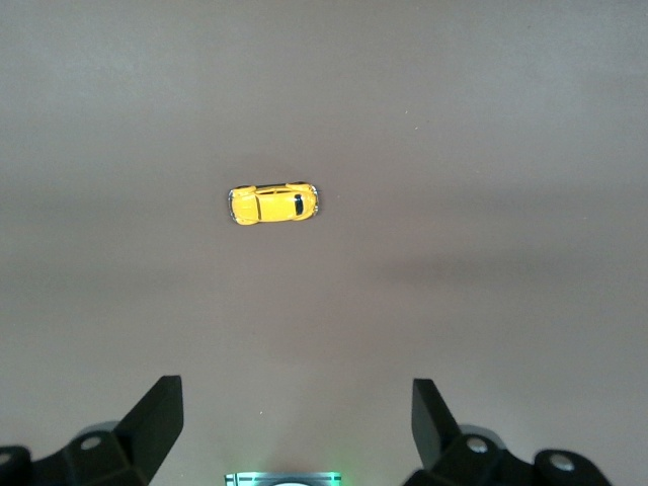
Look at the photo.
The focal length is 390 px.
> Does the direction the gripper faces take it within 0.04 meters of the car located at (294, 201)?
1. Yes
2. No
2.
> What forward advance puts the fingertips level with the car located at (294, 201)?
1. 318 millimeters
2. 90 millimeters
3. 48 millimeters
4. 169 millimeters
1.
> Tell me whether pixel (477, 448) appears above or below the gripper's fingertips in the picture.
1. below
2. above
1.
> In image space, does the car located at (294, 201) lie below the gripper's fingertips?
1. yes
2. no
2.
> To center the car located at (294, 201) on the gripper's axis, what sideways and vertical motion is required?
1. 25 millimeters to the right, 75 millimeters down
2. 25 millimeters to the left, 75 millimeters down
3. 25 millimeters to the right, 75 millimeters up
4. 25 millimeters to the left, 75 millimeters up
4.
